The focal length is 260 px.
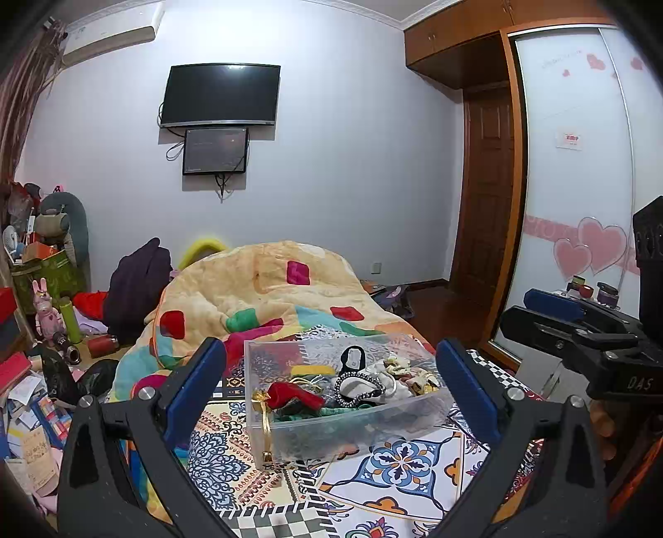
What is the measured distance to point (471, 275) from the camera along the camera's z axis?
2.146 metres

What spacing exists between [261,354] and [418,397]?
22.1cm

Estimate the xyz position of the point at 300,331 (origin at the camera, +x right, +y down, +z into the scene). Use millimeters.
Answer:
(-66, 131, 511)

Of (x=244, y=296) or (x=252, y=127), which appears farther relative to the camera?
(x=252, y=127)

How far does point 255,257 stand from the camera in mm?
865

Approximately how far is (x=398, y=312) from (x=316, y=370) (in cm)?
152.2

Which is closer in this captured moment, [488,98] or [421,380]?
[421,380]

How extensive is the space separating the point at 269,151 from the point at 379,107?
0.940 metres

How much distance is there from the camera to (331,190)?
175.0 cm

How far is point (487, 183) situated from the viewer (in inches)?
72.94

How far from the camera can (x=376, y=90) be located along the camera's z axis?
5.325 feet

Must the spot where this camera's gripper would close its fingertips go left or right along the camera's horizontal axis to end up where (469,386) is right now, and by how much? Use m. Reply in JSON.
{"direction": "right", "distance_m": 0.050}

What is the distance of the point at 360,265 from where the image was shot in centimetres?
204.0

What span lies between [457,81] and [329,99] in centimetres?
134.4

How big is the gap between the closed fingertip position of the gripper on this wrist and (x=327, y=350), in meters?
0.272

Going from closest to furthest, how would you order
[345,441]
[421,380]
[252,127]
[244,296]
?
[345,441] < [421,380] < [244,296] < [252,127]

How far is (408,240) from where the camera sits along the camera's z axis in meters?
2.163

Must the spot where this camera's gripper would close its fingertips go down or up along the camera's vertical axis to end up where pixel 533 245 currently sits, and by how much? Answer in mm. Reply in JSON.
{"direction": "up", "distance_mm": 152}

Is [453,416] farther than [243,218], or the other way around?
[243,218]

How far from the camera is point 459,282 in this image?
7.513 feet

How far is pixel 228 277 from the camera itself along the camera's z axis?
0.802 metres

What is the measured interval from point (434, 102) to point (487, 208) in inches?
42.87

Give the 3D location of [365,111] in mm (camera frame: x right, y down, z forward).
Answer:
(250, -1177, 1650)

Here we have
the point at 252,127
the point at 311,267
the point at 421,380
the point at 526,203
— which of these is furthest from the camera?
the point at 252,127

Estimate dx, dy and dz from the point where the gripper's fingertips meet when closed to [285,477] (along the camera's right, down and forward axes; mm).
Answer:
(-48, 184, 64)

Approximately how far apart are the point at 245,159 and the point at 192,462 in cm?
153.9

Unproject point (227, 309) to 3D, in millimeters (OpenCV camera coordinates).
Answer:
(-321, 129, 727)
